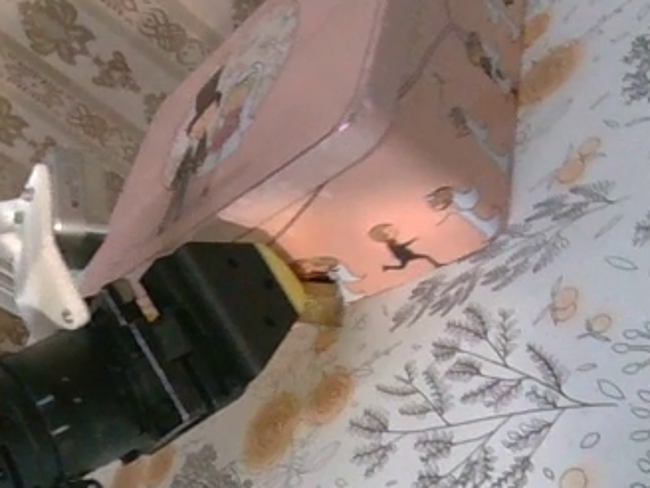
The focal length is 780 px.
The camera is separated from the spot at (x=532, y=6) by 40.9 centimetres.
In camera coordinates, the spot at (x=58, y=56) has a depth of 72.0 centimetres.
The spot at (x=534, y=217) is at a depth of 31.9 centimetres.
Going straight from the spot at (x=534, y=217) to the spot at (x=353, y=229) covers 7.1 centimetres.
The segment joining the spot at (x=405, y=254) and the spot at (x=58, y=56) has a length of 50.6 centimetres.
The z-distance from the camera to the spot at (x=137, y=98) is 74.8 centimetres.
From the camera's viewpoint, the farther of the spot at (x=627, y=405) and the spot at (x=405, y=254) is the spot at (x=405, y=254).
The picture puts the spot at (x=353, y=229) at a depth of 33.0 centimetres.
